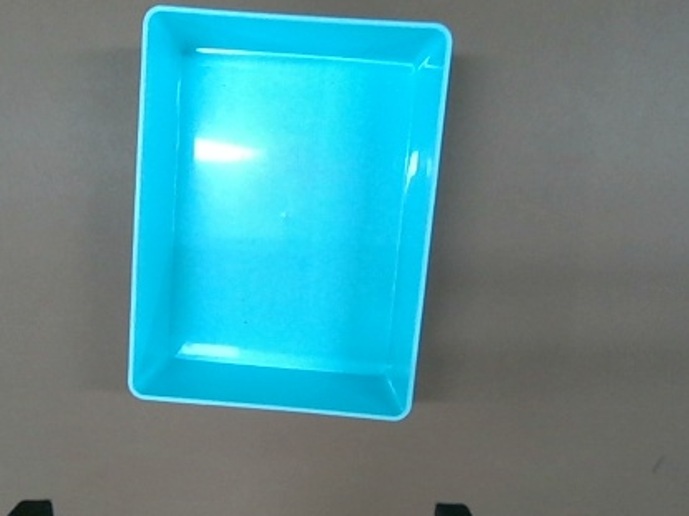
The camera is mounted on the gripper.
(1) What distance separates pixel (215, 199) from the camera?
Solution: About 61.7 centimetres.
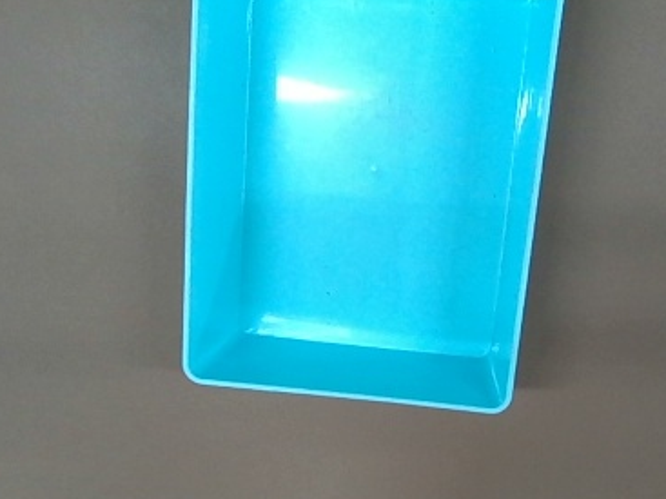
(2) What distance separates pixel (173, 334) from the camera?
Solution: About 63.3 centimetres.
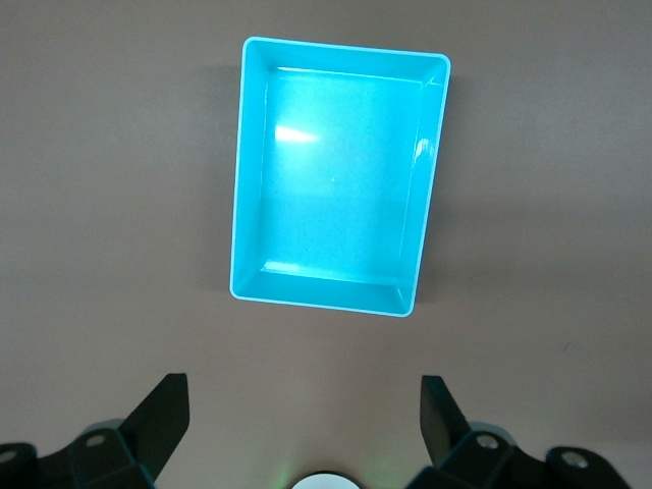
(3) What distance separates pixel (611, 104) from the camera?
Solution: About 54.6 centimetres.
